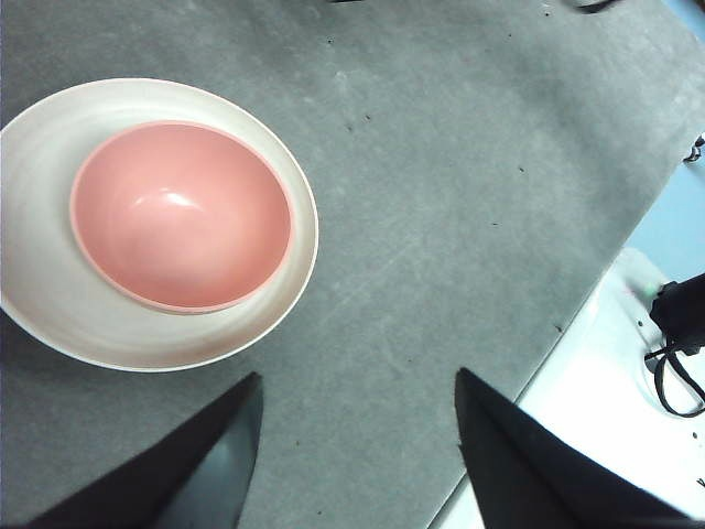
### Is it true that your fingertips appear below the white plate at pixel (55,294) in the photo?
yes

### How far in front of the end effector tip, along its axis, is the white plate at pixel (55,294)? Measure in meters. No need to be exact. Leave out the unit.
0.14

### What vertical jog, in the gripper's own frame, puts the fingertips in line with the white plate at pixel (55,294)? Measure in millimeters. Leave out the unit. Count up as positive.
-36

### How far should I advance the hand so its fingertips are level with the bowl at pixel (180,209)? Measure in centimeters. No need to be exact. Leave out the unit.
22

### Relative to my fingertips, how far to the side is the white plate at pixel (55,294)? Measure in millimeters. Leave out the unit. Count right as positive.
-162

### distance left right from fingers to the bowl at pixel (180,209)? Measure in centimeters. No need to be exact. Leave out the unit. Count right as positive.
-12

